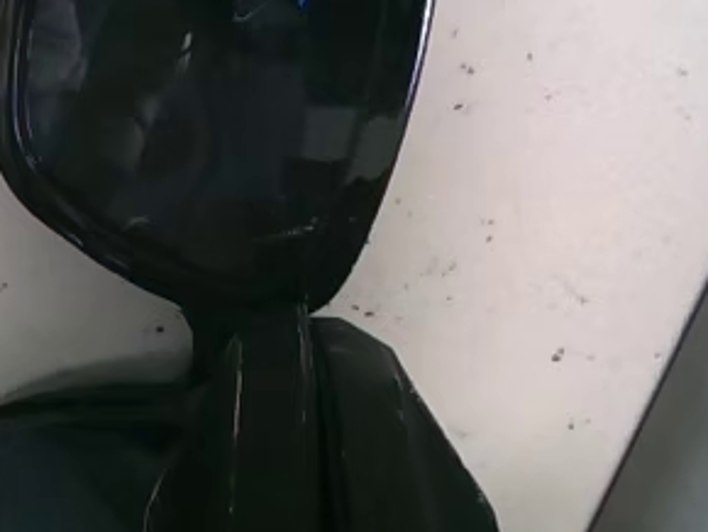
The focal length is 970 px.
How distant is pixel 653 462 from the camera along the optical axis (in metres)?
0.179

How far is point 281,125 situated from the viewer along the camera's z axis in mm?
119

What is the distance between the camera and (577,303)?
0.542ft

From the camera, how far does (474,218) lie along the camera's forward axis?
153 mm

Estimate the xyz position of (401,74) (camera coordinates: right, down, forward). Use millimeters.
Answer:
(5, -23, 118)

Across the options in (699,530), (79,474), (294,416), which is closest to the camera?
(294,416)

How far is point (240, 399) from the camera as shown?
0.336 ft

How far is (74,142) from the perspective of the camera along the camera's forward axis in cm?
11.7

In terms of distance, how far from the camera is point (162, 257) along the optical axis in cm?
12.2

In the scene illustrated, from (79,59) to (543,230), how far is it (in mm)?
78

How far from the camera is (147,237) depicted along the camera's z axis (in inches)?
4.78

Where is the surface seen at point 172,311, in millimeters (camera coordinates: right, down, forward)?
(-27, 7, 142)

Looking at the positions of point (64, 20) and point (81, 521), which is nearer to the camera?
point (64, 20)

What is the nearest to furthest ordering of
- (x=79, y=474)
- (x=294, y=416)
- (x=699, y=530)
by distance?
(x=294, y=416) < (x=79, y=474) < (x=699, y=530)

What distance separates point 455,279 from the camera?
156 millimetres

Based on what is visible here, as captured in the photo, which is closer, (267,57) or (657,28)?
(267,57)

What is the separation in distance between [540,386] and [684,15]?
0.205ft

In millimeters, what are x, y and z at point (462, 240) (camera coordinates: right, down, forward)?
(16, -4, 154)

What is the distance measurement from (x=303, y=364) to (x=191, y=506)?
0.025 metres

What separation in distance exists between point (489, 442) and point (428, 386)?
1.7 cm

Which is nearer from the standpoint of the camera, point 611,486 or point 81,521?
point 81,521
